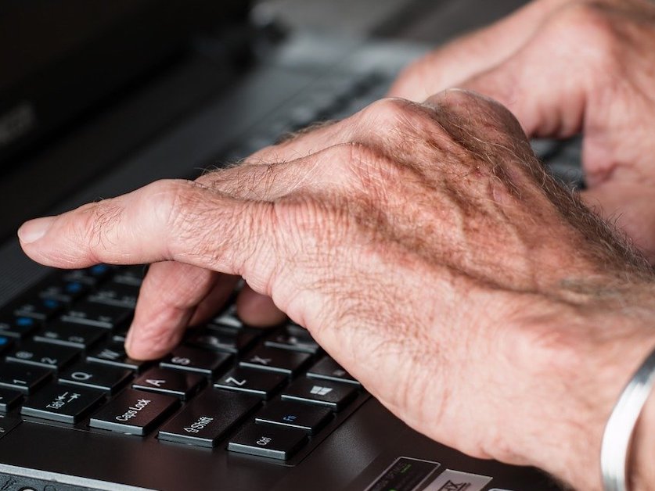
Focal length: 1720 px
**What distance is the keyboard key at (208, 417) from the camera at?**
46.9 cm.

